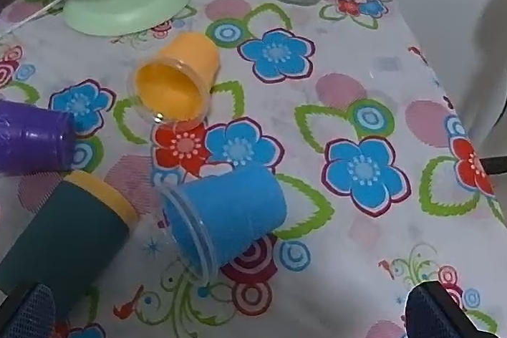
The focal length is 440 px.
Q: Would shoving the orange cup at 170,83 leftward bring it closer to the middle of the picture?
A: no
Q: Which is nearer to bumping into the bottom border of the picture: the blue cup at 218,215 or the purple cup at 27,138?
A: the blue cup
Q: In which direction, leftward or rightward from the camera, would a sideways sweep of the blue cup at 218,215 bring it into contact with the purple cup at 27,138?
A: leftward
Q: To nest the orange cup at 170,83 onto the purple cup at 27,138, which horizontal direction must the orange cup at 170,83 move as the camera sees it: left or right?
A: left
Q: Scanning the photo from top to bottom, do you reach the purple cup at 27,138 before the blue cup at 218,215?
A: yes
